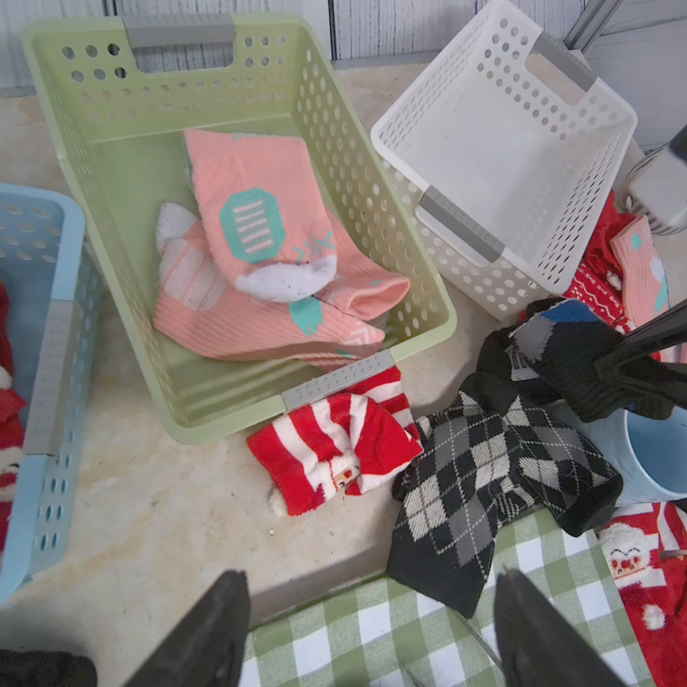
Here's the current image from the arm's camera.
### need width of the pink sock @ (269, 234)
8.5 cm

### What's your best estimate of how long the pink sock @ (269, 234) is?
12.0 cm

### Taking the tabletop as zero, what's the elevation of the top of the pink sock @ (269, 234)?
8.6 cm

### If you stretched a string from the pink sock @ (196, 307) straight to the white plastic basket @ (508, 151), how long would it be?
41.5 cm

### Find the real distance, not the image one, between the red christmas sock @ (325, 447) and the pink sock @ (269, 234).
15.4 cm

